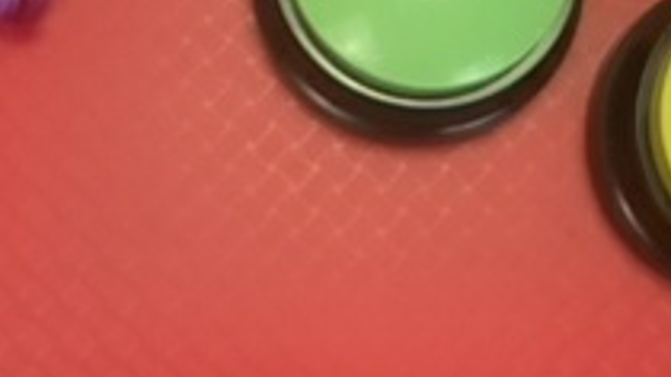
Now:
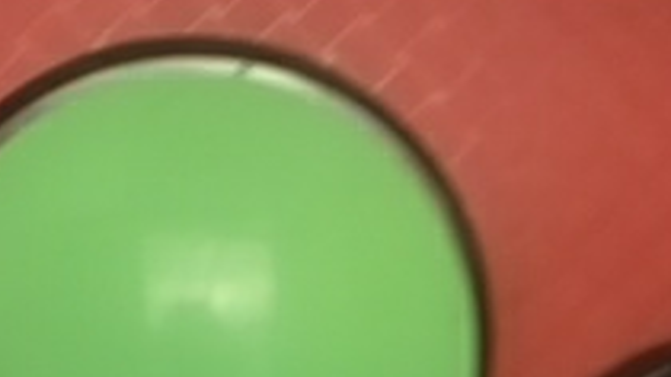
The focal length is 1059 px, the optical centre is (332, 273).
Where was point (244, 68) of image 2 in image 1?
out of view
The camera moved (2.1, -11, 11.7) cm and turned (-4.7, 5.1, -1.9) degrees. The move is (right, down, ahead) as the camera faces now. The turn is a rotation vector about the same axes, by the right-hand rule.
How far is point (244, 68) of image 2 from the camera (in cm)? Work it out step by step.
In image 1: out of view, so can't triangulate
Estimated depth: about 13.5 cm
